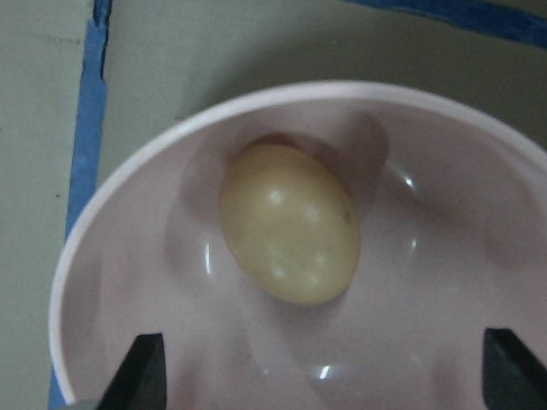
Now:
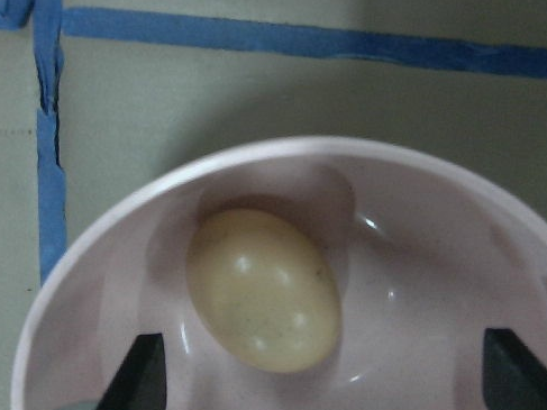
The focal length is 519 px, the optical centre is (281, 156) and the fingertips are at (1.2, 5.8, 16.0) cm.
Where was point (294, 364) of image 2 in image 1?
[310, 296]
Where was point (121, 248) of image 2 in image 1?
[157, 175]
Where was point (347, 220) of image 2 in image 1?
[378, 170]
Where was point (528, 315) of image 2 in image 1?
[541, 281]
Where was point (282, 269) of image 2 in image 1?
[311, 207]
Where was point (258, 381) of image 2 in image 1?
[270, 308]
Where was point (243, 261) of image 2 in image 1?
[274, 195]
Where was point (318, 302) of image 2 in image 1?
[341, 241]
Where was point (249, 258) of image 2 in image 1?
[281, 193]
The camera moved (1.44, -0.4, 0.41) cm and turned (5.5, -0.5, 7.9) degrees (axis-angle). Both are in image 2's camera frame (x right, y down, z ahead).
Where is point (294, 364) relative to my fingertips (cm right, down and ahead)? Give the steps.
In image 1: (310, 296)
Lens distortion: small
Without the rotation = (310, 296) rotated by (-5.5, 0.5, -7.9) degrees = (339, 345)
Parallax in x = 339 - 294 = 45 px
Pixels from centre = 339 - 281 = 58 px
Depth = (focal length * move right - pixels from centre * move ahead) / parallax = (519 * 1.44 - 58 * 0.41) / 45 = (747.36 - 23.78) / 45 = 723.58 / 45 = 16.1 cm
Right of the camera = (x - centre x) * depth / focal length = (294 - 281) * 16.1 / 519 = 0.4 cm
Down from the camera = (y - centre y) * depth / focal length = (364 - 156) * 16.1 / 519 = 6.5 cm
Offset = (right, down, depth) - fingertips = (0.4, 6.5, 16.1) - (1.2, 5.8, 16.0) = (-0.8, 0.7, 0.1) cm
Would the fingertips close on that exact spot? yes
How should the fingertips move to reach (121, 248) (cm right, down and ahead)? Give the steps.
In image 1: (157, 175)
Lens distortion: small
Without the rotation = (157, 175) rotated by (-5.5, 0.5, -7.9) degrees = (168, 242)
Parallax in x = 168 - 121 = 47 px
Pixels from centre = 168 - 281 = -113 px
Depth = (focal length * move right - pixels from centre * move ahead) / parallax = (519 * 1.44 - (-113) * 0.41) / 47 = (747.36 - (-46.33)) / 47 = 793.69 / 47 = 16.9 cm
Right of the camera = (x - centre x) * depth / focal length = (121 - 281) * 16.9 / 519 = -5.2 cm
Down from the camera = (y - centre y) * depth / focal length = (248 - 156) * 16.9 / 519 = 3.0 cm
Offset = (right, down, depth) - fingertips = (-5.2, 3.0, 16.9) - (1.2, 5.8, 16.0) = (-6.4, -2.8, 0.9) cm
Would the fingertips close on that exact spot? no
